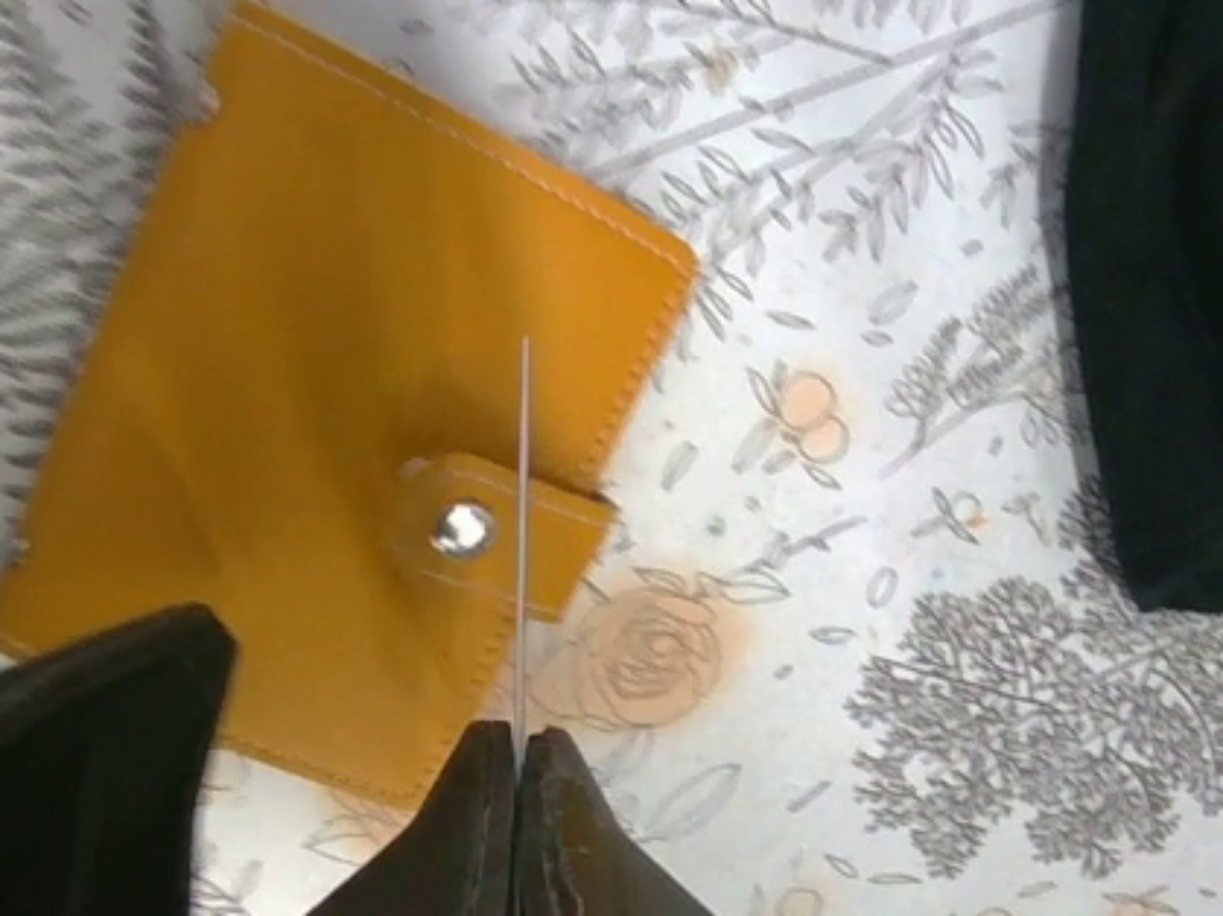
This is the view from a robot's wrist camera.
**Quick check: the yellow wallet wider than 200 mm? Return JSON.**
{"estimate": false}

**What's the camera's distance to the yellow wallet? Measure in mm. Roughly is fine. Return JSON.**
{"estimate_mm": 193}

